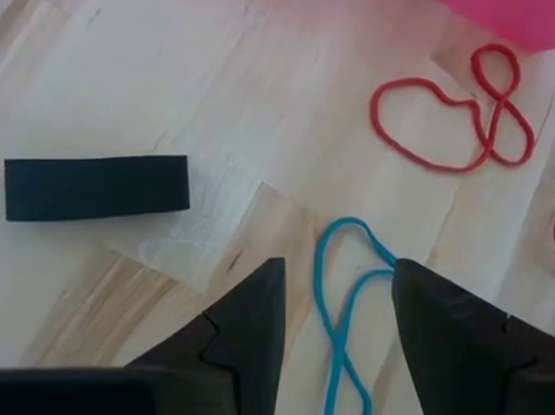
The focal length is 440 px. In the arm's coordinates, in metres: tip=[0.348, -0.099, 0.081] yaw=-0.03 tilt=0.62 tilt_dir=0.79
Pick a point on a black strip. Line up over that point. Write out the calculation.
Black strip: pixel (59, 189)
Spot straight below the gripper: (248, 264)
Offset right in the image ≈ -0.066 m
Offset up in the image ≈ 0.025 m
Image right, in the arm's axes = (cos(yaw), sin(yaw)) = (cos(-0.03), sin(-0.03)) = (1.000, -0.030)
Image up, in the arm's axes = (-sin(yaw), cos(yaw)) = (0.030, 1.000)
Move = offset right × image right + offset up × image up = -0.066 × (1.000, -0.030) + 0.025 × (0.030, 1.000) = (-0.065, 0.027) m
New position = tip + move = (0.348, -0.099) + (-0.065, 0.027) = (0.283, -0.072) m
Length of the move = √((-0.065)² + 0.027²) = 0.070 m
Lined up before moving (within 0.02 m)? 0.070 ≥ 0.02, so no
